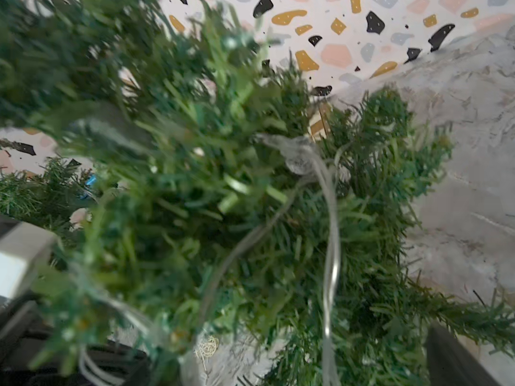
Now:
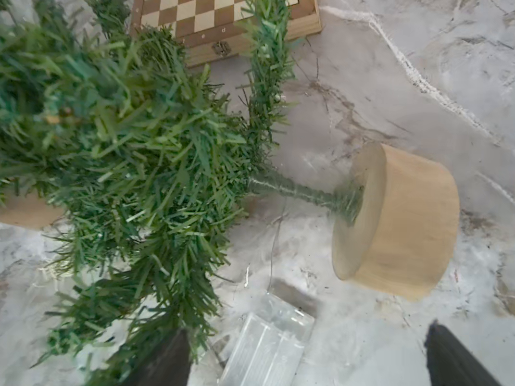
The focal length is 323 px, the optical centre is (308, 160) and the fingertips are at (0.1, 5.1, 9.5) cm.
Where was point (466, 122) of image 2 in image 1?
[451, 180]
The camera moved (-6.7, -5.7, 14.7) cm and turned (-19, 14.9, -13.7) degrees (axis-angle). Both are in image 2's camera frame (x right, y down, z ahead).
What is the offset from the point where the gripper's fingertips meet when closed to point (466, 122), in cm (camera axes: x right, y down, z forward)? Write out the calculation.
Same point in image 1: (451, 180)
Lens distortion: small
Corrected for the turn = (451, 180) rotated by (19, -14.9, 13.7) degrees = (365, 96)
Shift in x = 365 - 466 = -101 px
Pixels from centre = 365 - 308 = 57 px
Depth = (focal length * move right - pixels from centre * move ahead) / shift = (323 * (-6.7) - 57 * 14.7) / (-101) = (-2164.1 - 837.9) / (-101) = -3002 / (-101) = 29.7 cm
Right of the camera ~ 14.5 cm
Down from the camera ~ -3.2 cm
Offset = (right, down, depth) - fingertips = (14.5, -3.2, 29.7) - (0.1, 5.1, 9.5) = (14.4, -8.3, 20.2) cm
Is that point where the fingertips would close? no
